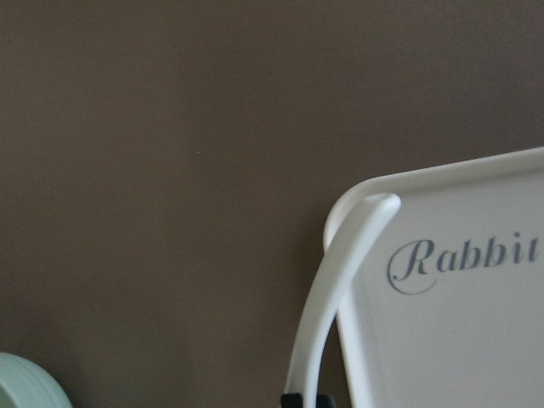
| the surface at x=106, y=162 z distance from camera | 0.272 m |
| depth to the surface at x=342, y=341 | 0.203 m |
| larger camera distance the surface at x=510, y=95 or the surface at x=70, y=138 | the surface at x=70, y=138 |
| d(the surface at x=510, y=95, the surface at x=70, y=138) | 0.280 m |
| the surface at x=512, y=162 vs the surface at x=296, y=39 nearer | the surface at x=512, y=162 |
